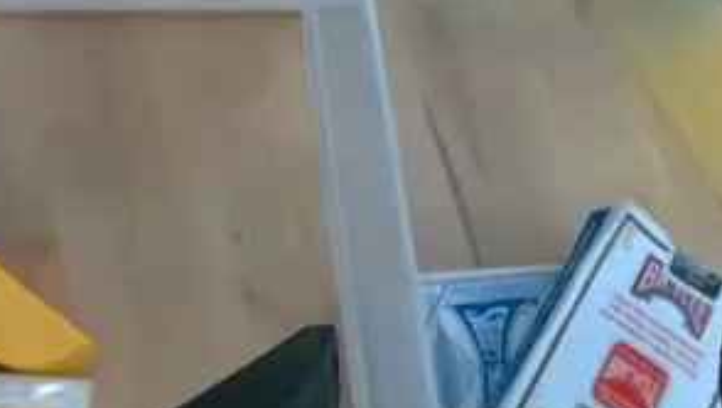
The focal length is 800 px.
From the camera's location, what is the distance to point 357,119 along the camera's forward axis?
132mm

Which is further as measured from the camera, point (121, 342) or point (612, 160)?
point (612, 160)

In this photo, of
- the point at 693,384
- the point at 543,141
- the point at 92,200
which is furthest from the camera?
the point at 543,141

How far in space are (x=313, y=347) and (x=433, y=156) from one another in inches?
8.07

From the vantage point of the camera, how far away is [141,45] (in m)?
0.292

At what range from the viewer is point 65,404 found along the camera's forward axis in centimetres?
23.1

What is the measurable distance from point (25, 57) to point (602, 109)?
211mm

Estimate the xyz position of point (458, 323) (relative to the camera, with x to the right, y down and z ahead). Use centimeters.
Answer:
(3.2, 3.9, 25.7)

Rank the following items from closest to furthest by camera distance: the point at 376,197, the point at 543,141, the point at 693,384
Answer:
the point at 376,197
the point at 693,384
the point at 543,141

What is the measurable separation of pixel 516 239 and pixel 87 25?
0.549ft

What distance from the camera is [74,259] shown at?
0.863 ft

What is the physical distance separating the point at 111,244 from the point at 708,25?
261 millimetres

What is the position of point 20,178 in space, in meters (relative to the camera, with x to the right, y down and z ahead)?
(-0.105, -0.008, 0.269)

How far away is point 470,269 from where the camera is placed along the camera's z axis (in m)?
0.285

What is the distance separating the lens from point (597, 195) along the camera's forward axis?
304 millimetres

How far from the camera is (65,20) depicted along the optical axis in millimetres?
290

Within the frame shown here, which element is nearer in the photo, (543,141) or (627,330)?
(627,330)

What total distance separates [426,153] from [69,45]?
0.127m

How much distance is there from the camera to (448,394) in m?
0.249

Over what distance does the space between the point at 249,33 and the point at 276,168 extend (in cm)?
5.3

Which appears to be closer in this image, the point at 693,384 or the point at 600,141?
the point at 693,384

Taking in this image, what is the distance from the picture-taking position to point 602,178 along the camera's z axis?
308 millimetres

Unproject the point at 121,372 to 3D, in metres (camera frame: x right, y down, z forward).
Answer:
(-0.072, 0.051, 0.254)
